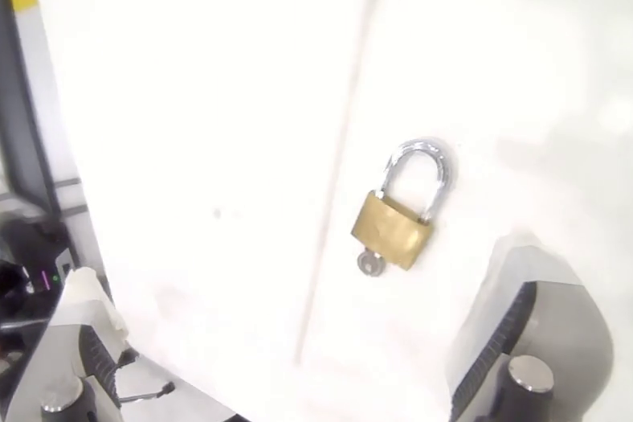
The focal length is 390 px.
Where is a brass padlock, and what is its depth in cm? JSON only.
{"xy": [392, 232], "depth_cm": 24.0}
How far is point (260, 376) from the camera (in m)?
0.398
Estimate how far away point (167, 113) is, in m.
0.345
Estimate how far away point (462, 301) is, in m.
0.236
